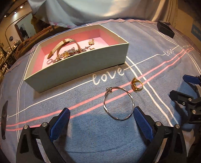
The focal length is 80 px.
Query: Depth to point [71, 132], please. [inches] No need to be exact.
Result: 4 in from the camera.
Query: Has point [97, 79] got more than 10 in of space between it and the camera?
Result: No
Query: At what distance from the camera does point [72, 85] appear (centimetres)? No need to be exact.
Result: Around 14 cm.
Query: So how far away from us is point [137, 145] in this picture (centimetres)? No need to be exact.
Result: Point [137, 145] sits about 7 cm away.
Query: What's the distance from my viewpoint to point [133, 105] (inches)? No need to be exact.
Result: Approximately 4 in.
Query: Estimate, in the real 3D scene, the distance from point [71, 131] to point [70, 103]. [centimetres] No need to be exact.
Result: Approximately 4 cm.
